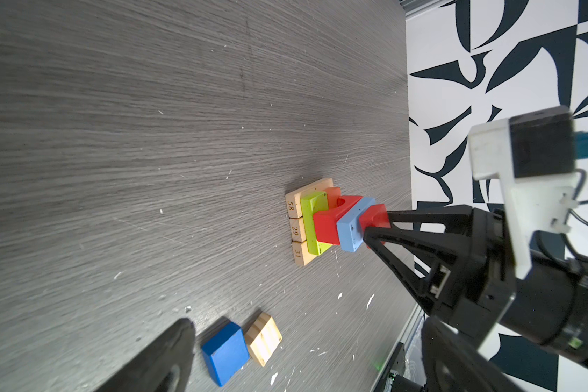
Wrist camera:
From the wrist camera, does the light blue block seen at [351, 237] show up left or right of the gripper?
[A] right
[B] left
[A]
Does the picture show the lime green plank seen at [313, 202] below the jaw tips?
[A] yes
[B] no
[B]
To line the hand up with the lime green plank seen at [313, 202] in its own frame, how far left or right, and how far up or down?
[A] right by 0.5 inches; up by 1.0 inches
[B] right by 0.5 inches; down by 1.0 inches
[B]
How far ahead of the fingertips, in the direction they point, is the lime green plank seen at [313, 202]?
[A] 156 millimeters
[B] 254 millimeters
[A]
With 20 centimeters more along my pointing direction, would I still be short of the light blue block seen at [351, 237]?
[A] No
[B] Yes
[A]
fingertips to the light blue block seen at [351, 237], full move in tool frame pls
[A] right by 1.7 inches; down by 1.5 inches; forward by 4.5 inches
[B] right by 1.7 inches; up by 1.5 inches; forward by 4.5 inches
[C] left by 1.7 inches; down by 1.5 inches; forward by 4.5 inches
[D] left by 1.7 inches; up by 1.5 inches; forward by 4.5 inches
[A]
